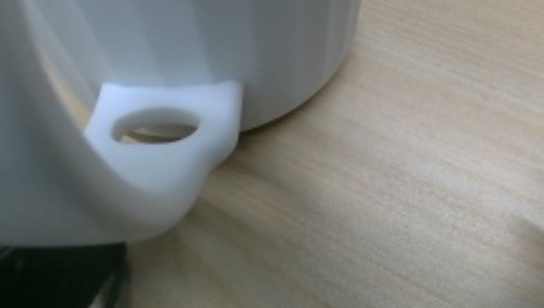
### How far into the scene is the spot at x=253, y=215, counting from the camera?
In camera coordinates, the spot at x=253, y=215 has a depth of 0.100 metres.

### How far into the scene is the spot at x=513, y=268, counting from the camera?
In camera coordinates, the spot at x=513, y=268 has a depth of 0.091 metres.

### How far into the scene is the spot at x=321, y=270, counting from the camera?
In camera coordinates, the spot at x=321, y=270 has a depth of 0.093 metres.

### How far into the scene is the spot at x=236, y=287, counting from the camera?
In camera coordinates, the spot at x=236, y=287 has a depth of 0.092 metres.

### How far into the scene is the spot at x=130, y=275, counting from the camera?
In camera coordinates, the spot at x=130, y=275 has a depth of 0.095 metres.

